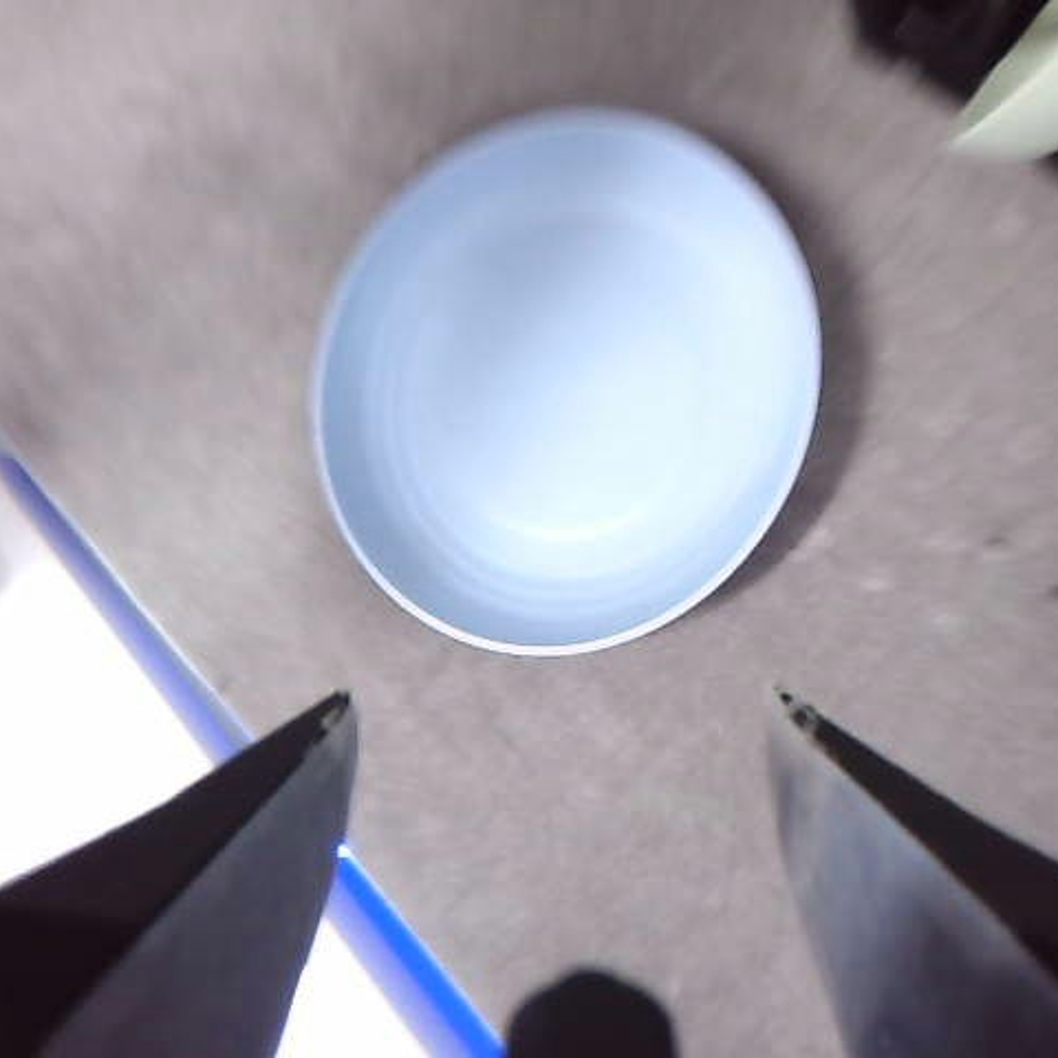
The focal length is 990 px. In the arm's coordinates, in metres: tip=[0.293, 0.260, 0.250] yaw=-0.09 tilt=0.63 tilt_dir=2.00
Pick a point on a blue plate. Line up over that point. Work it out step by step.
Blue plate: pixel (565, 375)
Going straight down, the gripper lands at: (796, 705)
Offset right in the picture ≈ -0.083 m
Offset up in the picture ≈ 0.124 m
Picture right, in the arm's axes = (cos(yaw), sin(yaw)) = (cos(-0.09), sin(-0.09)) = (0.996, -0.090)
Picture up, in the arm's axes = (-sin(yaw), cos(yaw)) = (0.090, 0.996)
Move = offset right × picture right + offset up × picture up = -0.083 × (0.996, -0.090) + 0.124 × (0.090, 0.996) = (-0.072, 0.131) m
New position = tip + move = (0.293, 0.260) + (-0.072, 0.131) = (0.221, 0.391) m
Length of the move = √((-0.072)² + 0.131²) = 0.149 m
Lined up to begin with (within 0.02 m)? 0.149 ≥ 0.02, so no
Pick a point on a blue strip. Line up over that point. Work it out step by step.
Blue strip: pixel (188, 686)
Going straight down, the gripper lands at: (796, 705)
Offset right in the picture ≈ -0.265 m
Offset up in the picture ≈ 0.005 m
Picture right, in the arm's axes = (cos(yaw), sin(yaw)) = (cos(-0.09), sin(-0.09)) = (0.996, -0.090)
Picture up, in the arm's axes = (-sin(yaw), cos(yaw)) = (0.090, 0.996)
Move = offset right × picture right + offset up × picture up = -0.265 × (0.996, -0.090) + 0.005 × (0.090, 0.996) = (-0.263, 0.029) m
New position = tip + move = (0.293, 0.260) + (-0.263, 0.029) = (0.030, 0.289) m
Length of the move = √((-0.263)² + 0.029²) = 0.265 m
Lined up to begin with (within 0.02 m)? 0.265 ≥ 0.02, so no
